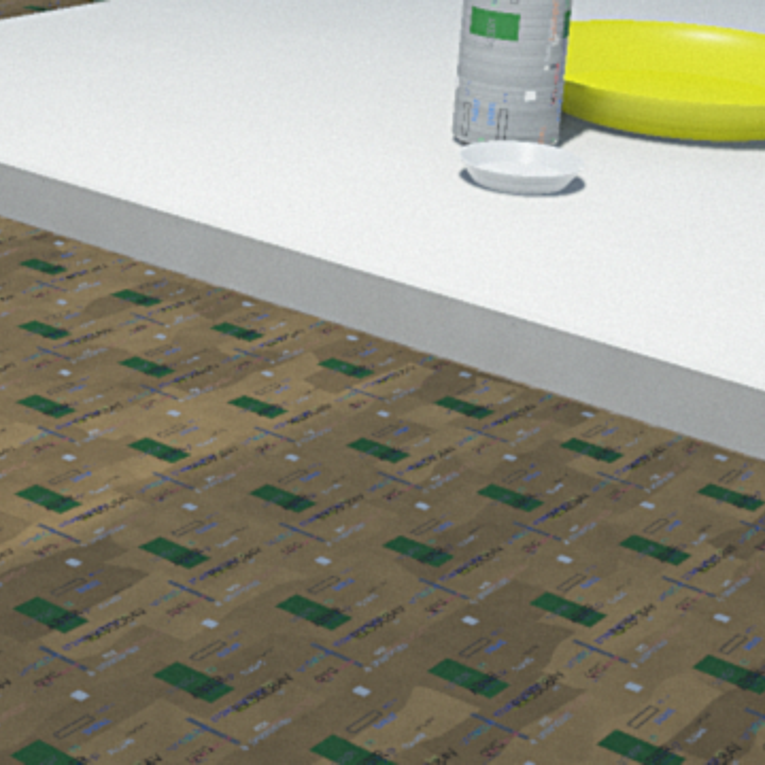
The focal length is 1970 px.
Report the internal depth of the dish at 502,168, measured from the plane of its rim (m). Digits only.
0.008
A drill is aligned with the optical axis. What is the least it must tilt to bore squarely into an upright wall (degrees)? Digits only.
22
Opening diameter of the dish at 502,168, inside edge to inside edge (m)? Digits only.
0.057
